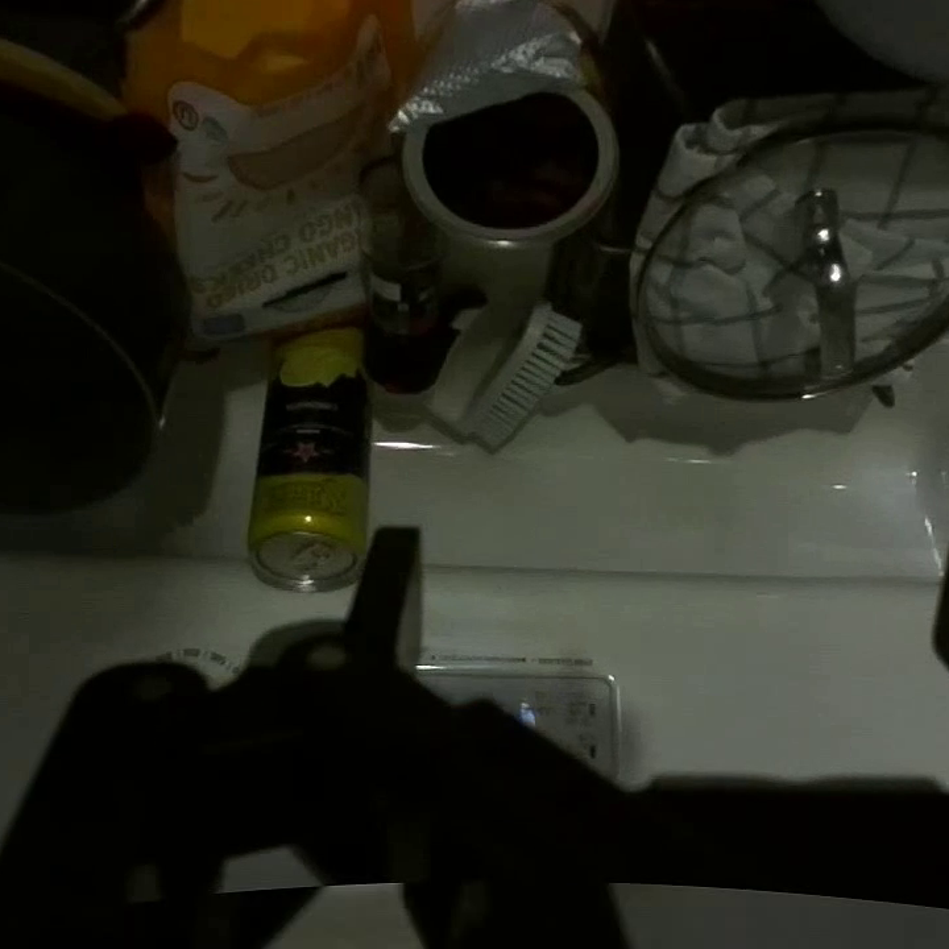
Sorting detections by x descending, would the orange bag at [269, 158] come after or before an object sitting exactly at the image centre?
after
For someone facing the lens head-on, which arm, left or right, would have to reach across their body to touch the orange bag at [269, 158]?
left
